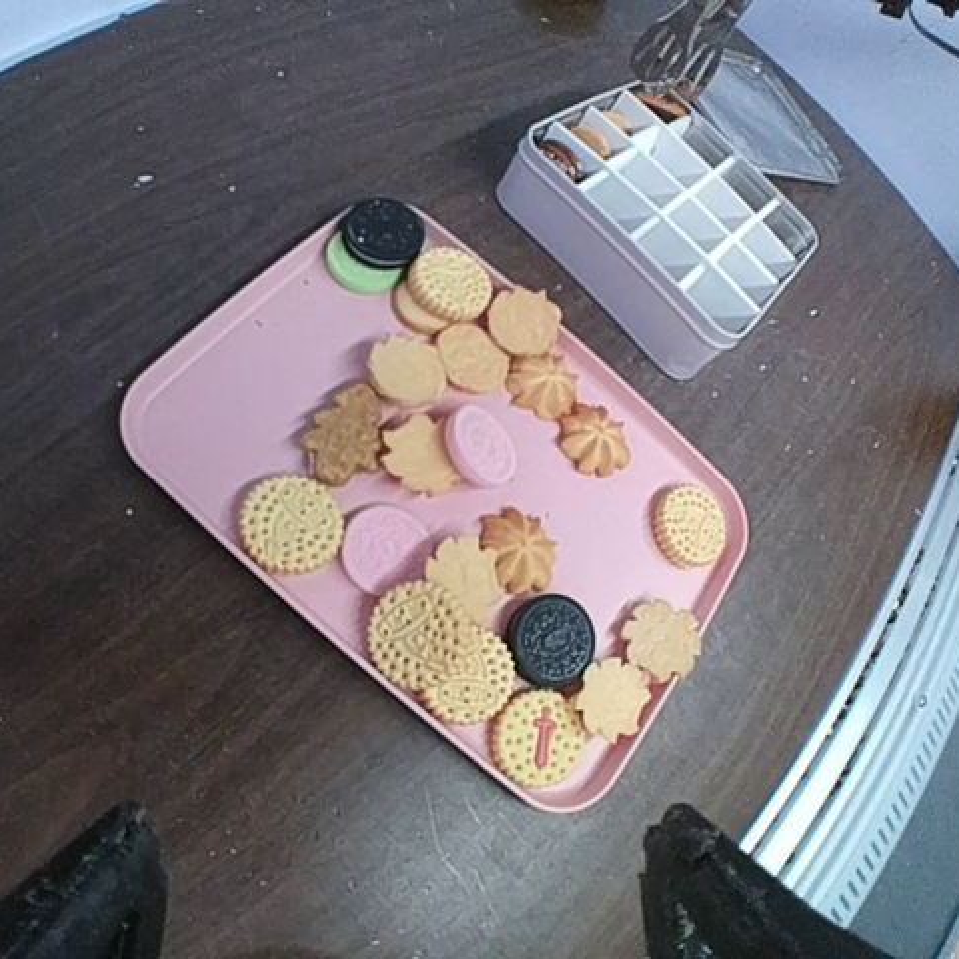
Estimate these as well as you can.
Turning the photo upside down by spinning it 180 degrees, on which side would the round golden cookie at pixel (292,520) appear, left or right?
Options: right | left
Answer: right
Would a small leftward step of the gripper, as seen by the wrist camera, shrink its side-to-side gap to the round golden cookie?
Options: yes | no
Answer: yes
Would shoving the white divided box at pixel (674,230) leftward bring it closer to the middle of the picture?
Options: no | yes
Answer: yes
